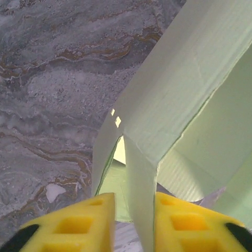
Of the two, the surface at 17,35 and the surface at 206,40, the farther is the surface at 17,35.
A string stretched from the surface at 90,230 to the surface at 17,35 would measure twenty-seven centimetres.
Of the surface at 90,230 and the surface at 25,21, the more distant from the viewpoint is the surface at 25,21.
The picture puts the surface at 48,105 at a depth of twenty-three centimetres.
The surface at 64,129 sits twenty-three centimetres from the camera.
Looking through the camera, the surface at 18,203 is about twenty-two centimetres away.
